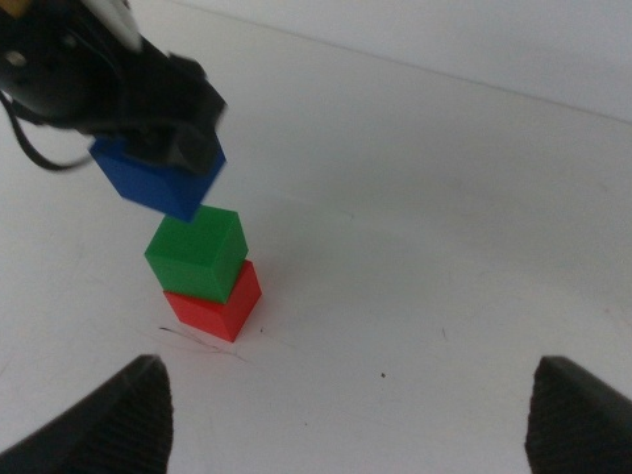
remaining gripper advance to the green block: 274 mm
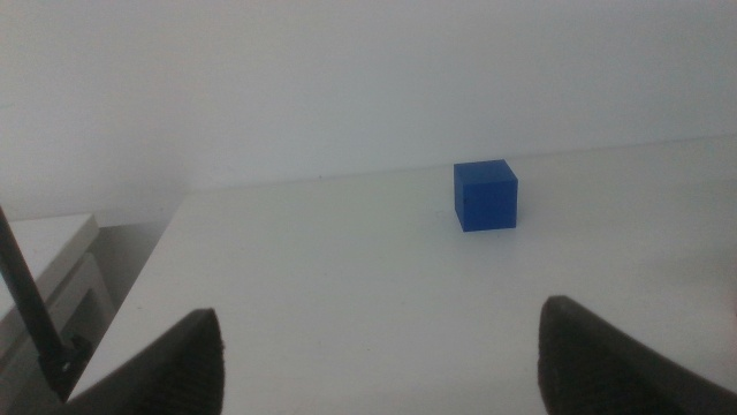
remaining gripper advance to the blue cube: 355 mm
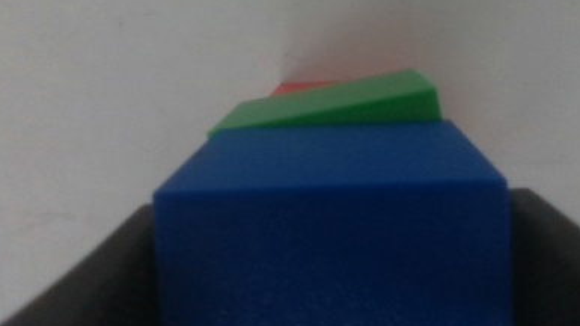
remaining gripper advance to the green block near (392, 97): 60 mm
